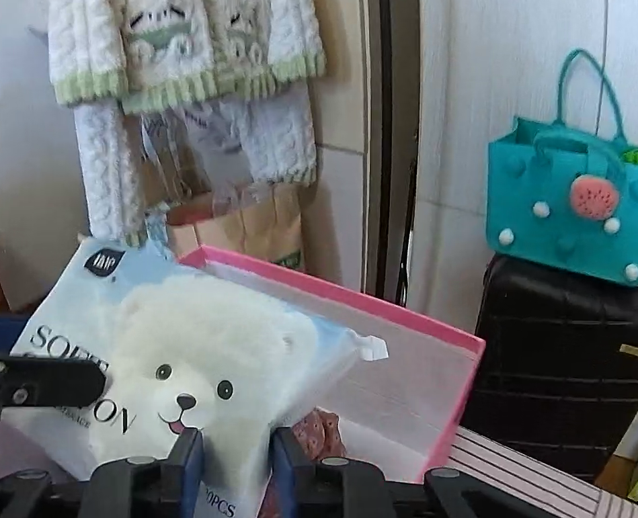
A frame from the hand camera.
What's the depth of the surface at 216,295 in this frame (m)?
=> 0.178
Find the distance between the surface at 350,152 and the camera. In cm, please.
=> 121.0
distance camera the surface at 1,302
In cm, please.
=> 96.8
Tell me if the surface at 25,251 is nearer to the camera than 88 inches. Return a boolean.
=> True
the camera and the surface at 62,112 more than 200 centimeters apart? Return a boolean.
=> False
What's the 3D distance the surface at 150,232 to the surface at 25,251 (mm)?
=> 510
